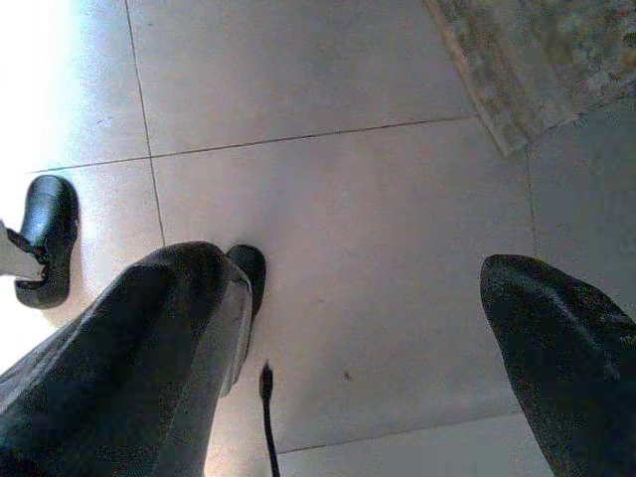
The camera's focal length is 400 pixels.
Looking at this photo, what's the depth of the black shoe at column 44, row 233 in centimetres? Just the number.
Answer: 57.8
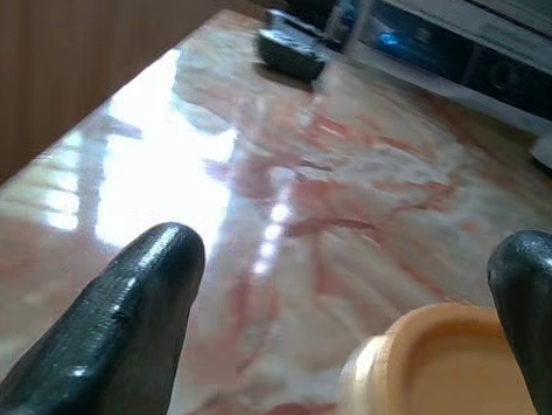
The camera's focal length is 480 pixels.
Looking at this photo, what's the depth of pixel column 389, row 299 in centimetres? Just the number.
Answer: 27.9
